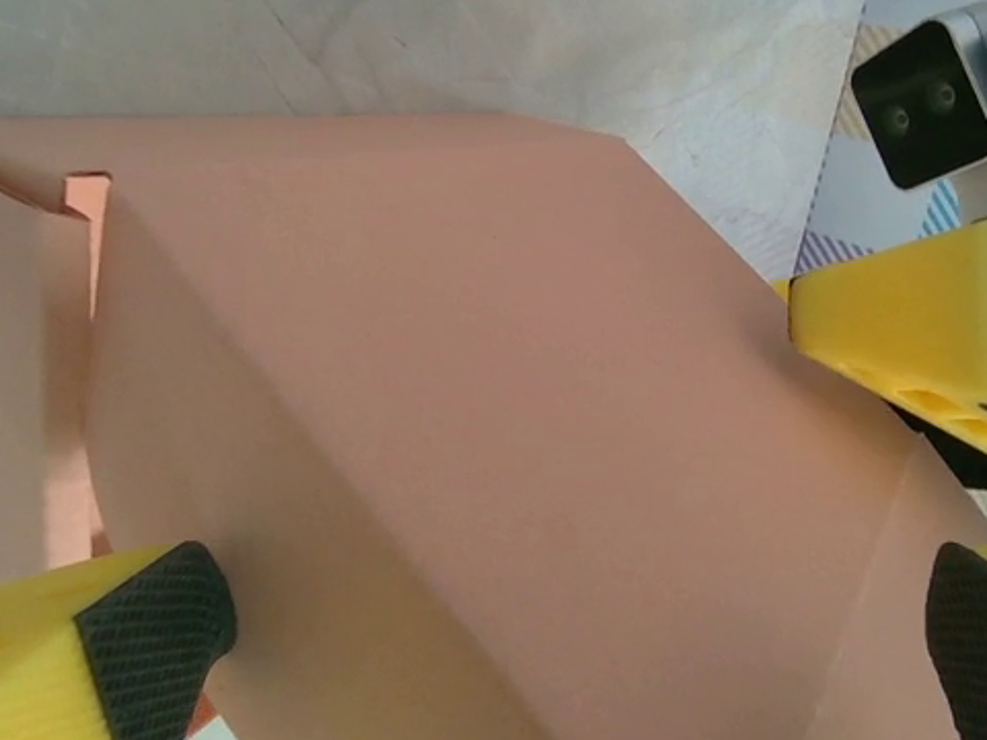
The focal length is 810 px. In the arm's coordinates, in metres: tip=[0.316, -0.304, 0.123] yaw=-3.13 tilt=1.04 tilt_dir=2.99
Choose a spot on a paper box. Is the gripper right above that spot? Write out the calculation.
Paper box: pixel (527, 494)
Going straight down, the gripper lands at: (48, 318)
Error right in the image: about 0.004 m
Error up in the image: about 0.007 m, ignoring height (the point only appears below the landing spot because of the viewpoint)
Image right, in the arm's axes = (cos(yaw), sin(yaw)) = (cos(-3.13), sin(-3.13)) = (-1.000, -0.012)
Image up, in the arm's axes = (-sin(yaw), cos(yaw)) = (0.012, -1.000)
Move = error right * image right + error up * image up = 0.004 * (-1.000, -0.012) + 0.007 * (0.012, -1.000) = (-0.004, -0.007) m
New position = tip + move = (0.316, -0.304) + (-0.004, -0.007) = (0.312, -0.311) m
Length of the move = sqrt((-0.004)^2 + (-0.007)^2) = 0.008 m
Lined up (within 0.02 m)? 0.008 < 0.02, so yes
